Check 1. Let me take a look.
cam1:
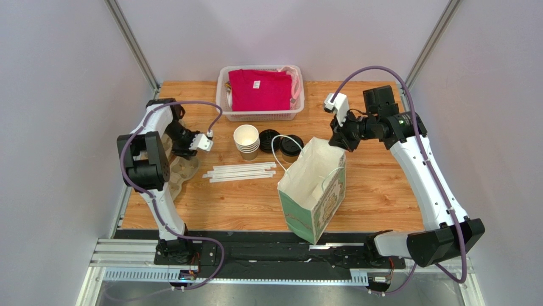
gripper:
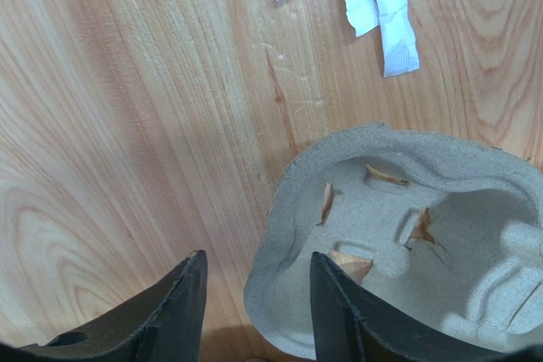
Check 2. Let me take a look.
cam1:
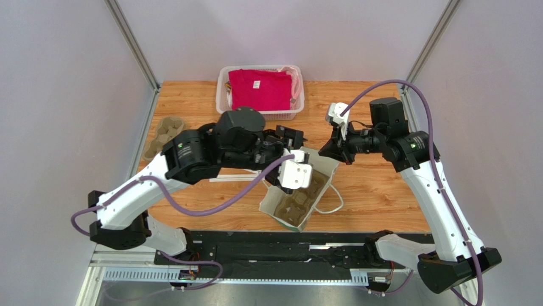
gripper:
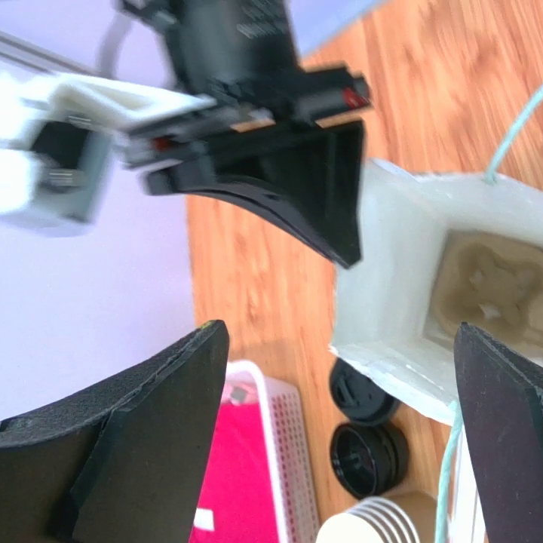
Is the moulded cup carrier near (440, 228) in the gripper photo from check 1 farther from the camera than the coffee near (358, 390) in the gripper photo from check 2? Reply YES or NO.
NO.
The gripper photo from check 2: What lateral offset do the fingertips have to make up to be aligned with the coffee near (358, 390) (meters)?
Right: 0.015 metres.
